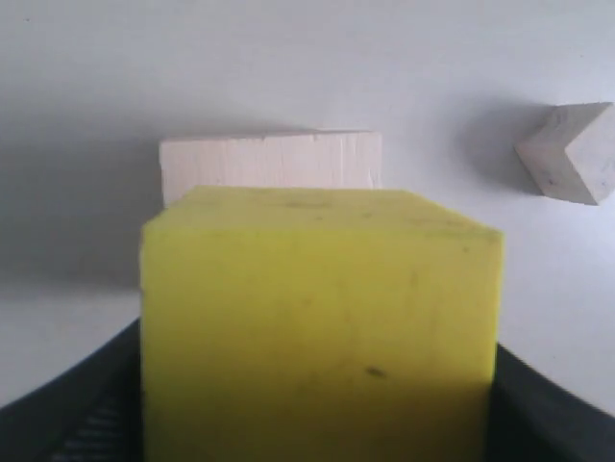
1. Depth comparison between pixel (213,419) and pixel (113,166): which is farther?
pixel (113,166)
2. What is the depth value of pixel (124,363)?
8.2 centimeters
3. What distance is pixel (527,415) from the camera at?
6.9 centimeters
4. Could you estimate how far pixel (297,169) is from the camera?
16.7 centimeters
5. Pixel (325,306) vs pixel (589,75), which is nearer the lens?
pixel (325,306)
